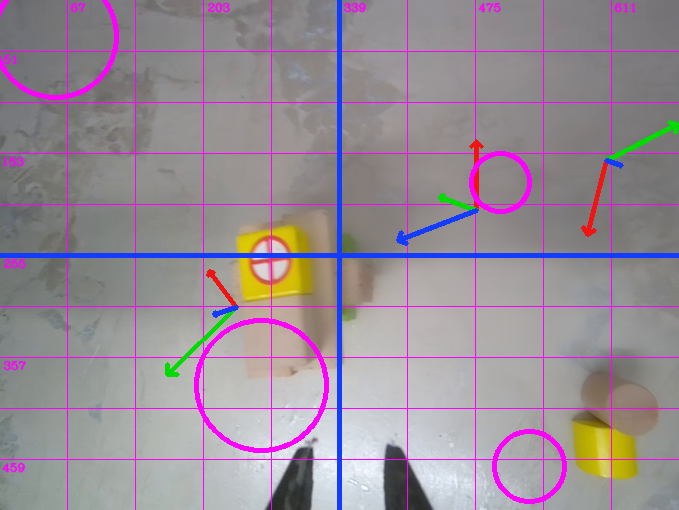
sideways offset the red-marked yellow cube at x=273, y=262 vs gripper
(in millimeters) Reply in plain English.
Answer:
That's 32 mm left.
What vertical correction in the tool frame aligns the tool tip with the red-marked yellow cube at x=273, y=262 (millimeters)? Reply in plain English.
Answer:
30 mm up relative to the gripper axis.
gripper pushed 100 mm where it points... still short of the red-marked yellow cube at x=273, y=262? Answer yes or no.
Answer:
no
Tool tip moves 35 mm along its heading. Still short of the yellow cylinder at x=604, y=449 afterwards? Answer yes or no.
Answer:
yes
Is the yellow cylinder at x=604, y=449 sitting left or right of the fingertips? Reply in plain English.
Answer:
Pretty sure it's right.
